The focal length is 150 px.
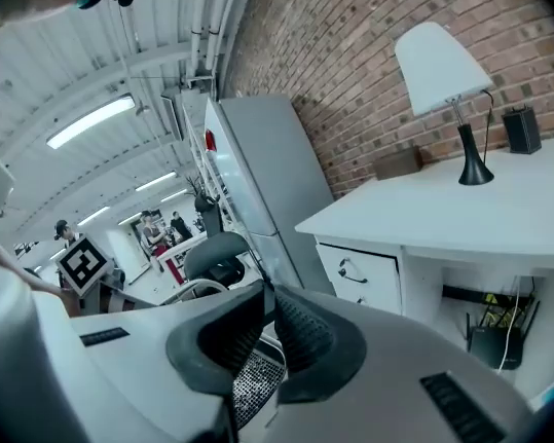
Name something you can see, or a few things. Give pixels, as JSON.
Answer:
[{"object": "mesh", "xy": [253, 383]}]

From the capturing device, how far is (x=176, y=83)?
4.800 feet

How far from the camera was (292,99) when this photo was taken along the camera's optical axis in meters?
0.956

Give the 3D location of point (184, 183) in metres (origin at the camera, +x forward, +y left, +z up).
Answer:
(3.626, 2.449, 0.976)

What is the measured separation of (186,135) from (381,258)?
3.407 metres

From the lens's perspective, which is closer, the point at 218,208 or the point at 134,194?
the point at 218,208

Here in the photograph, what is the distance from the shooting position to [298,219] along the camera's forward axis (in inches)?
36.58

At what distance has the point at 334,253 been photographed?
1.686 feet

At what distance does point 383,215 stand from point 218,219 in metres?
1.090

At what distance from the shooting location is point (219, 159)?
38.96 inches

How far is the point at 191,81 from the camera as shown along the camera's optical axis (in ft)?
4.304

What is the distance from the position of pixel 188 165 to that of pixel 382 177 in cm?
395.9

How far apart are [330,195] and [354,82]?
711 mm

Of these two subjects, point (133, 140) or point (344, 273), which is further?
point (133, 140)

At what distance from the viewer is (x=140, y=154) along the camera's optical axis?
89.64 inches

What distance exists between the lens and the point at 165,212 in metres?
3.436

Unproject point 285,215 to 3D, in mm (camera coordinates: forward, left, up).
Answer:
(887, -47, 35)
